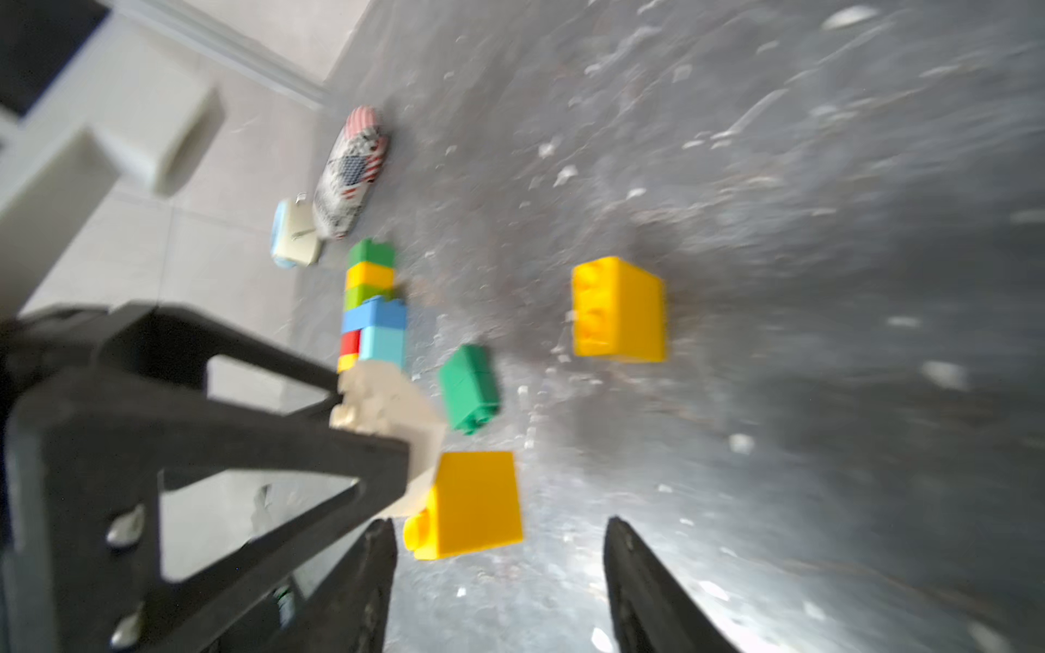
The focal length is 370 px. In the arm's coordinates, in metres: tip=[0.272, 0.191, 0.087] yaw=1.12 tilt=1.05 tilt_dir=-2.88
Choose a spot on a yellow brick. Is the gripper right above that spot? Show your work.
Yellow brick: pixel (469, 520)
Where the gripper would land: (651, 499)
Offset right in the image ≈ -0.037 m
Offset up in the image ≈ -0.004 m
Image right, in the arm's axes = (cos(yaw), sin(yaw)) = (cos(1.12), sin(1.12)) = (0.436, 0.900)
Image up, in the arm's axes = (-sin(yaw), cos(yaw)) = (-0.900, 0.436)
Move = offset right × image right + offset up × image up = -0.037 × (0.436, 0.900) + (-0.004) × (-0.900, 0.436) = (-0.013, -0.035) m
Target = tip + move = (0.272, 0.191) + (-0.013, -0.035) = (0.259, 0.156) m
Length of the move = √((-0.013)² + (-0.035)²) = 0.037 m
Lined up (within 0.02 m)? 0.037 ≥ 0.02, so no
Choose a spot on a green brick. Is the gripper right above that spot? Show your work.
Green brick: pixel (361, 293)
Where the gripper would land: (651, 499)
Offset right in the image ≈ -0.236 m
Offset up in the image ≈ 0.132 m
Image right, in the arm's axes = (cos(yaw), sin(yaw)) = (cos(1.12), sin(1.12)) = (0.436, 0.900)
Image up, in the arm's axes = (-sin(yaw), cos(yaw)) = (-0.900, 0.436)
Move = offset right × image right + offset up × image up = -0.236 × (0.436, 0.900) + 0.132 × (-0.900, 0.436) = (-0.222, -0.155) m
Target = tip + move = (0.272, 0.191) + (-0.222, -0.155) = (0.050, 0.036) m
Length of the move = √((-0.222)² + (-0.155)²) = 0.271 m
Lined up (within 0.02 m)? 0.271 ≥ 0.02, so no
